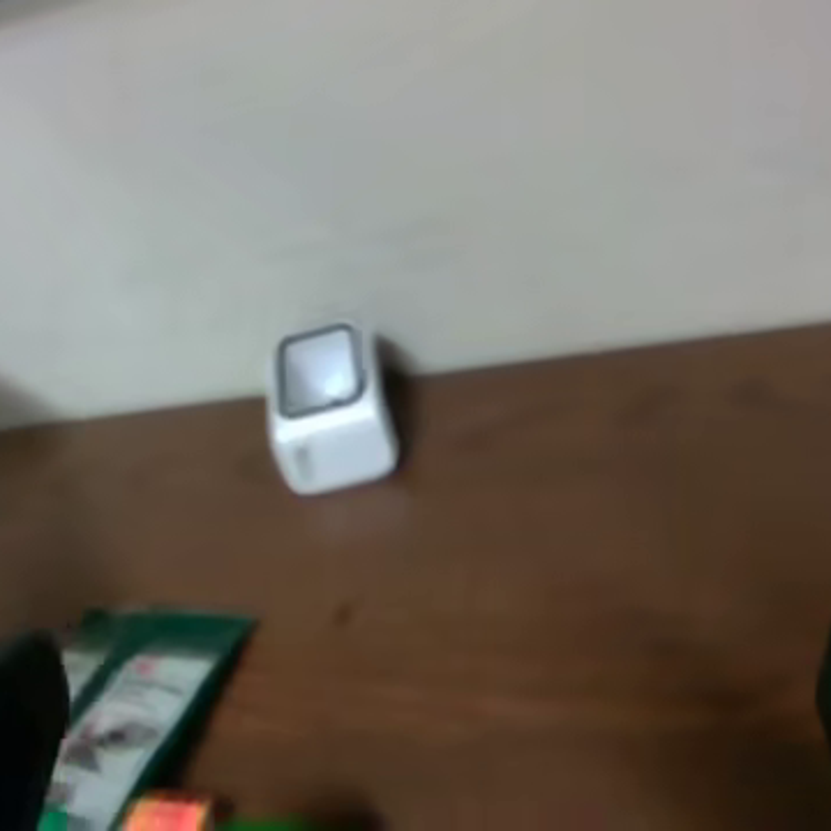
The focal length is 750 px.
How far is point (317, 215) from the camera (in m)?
0.610
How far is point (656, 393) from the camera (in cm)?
58.7
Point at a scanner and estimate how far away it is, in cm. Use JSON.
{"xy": [326, 412], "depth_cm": 57.4}
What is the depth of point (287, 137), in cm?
57.2
